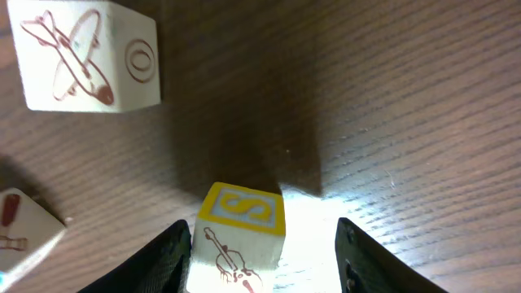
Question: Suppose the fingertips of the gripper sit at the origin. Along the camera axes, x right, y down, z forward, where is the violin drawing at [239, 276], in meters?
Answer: -0.006, 0.008, -0.008

